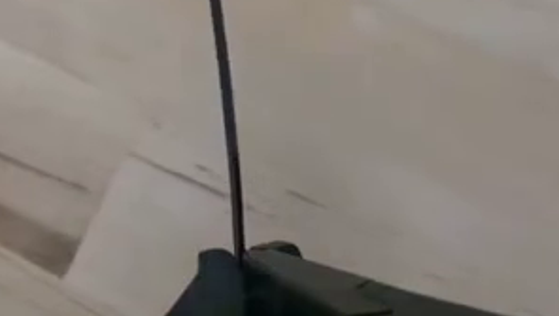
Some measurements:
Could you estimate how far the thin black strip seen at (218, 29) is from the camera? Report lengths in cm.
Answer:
14.1 cm or so.
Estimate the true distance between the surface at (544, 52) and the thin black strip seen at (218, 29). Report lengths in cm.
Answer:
The distance is about 7.1 cm.
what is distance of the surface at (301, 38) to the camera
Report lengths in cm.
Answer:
The surface at (301, 38) sits about 14.0 cm away.
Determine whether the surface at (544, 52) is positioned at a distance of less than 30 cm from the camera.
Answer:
yep
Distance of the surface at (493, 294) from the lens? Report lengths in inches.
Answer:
Approximately 5.4 in.
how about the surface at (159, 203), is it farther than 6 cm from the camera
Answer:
yep
